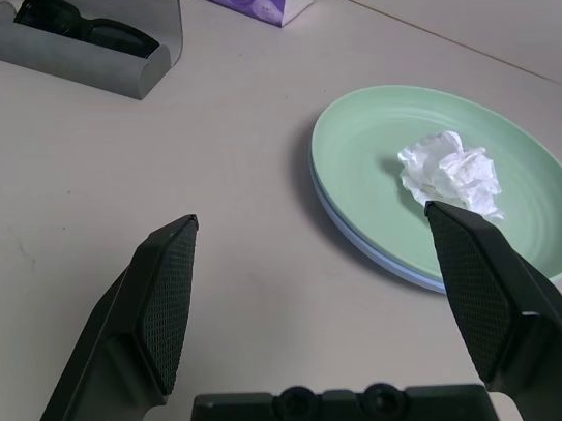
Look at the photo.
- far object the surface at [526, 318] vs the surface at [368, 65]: surface at [368, 65]
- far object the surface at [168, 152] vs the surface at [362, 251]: surface at [168, 152]
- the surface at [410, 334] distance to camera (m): 0.237
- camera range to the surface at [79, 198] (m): 0.263
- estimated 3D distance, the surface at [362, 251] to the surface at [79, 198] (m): 0.186
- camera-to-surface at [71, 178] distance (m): 0.273
